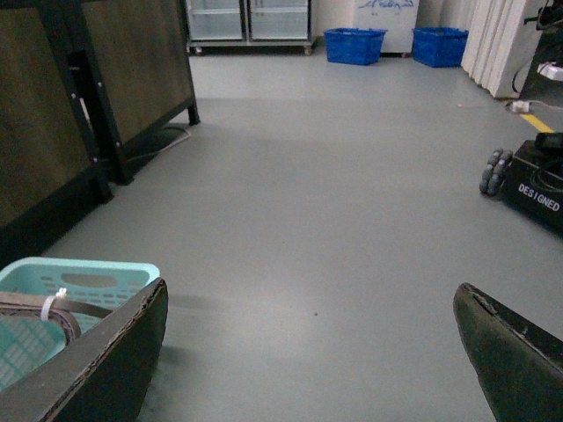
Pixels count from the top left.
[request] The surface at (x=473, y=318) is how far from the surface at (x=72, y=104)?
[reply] 1.258 meters.
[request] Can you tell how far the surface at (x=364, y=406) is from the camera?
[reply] 0.604 meters.
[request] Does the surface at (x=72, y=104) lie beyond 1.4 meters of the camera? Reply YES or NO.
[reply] NO.
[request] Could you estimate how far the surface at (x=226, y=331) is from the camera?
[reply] 0.747 meters.
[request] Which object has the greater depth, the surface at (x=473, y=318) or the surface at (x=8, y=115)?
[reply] The surface at (x=8, y=115).
